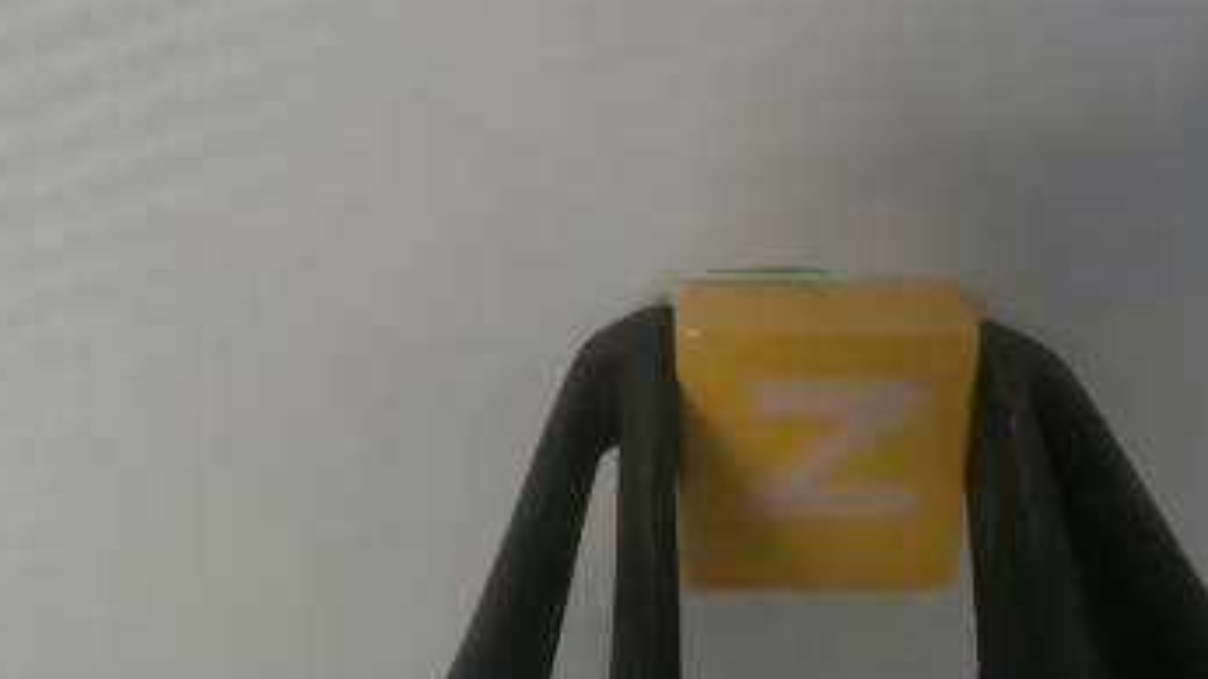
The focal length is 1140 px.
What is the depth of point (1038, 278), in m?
0.12
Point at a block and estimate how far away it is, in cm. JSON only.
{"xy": [824, 362], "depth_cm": 11.0}
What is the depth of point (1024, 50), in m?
0.11
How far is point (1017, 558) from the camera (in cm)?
9.4
